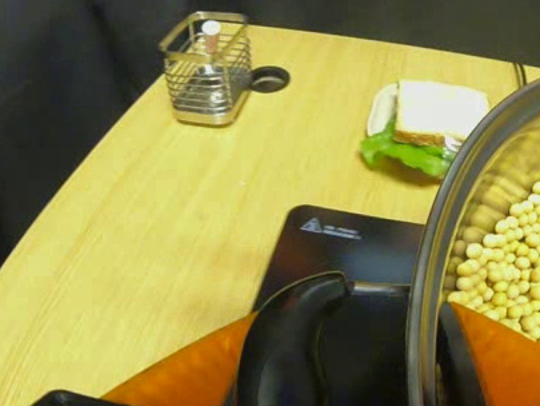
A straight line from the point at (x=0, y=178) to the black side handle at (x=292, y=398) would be 715 millimeters long.
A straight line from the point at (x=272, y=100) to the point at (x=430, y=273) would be 391 millimeters long.
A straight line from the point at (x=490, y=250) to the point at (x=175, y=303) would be 248 millimeters long.
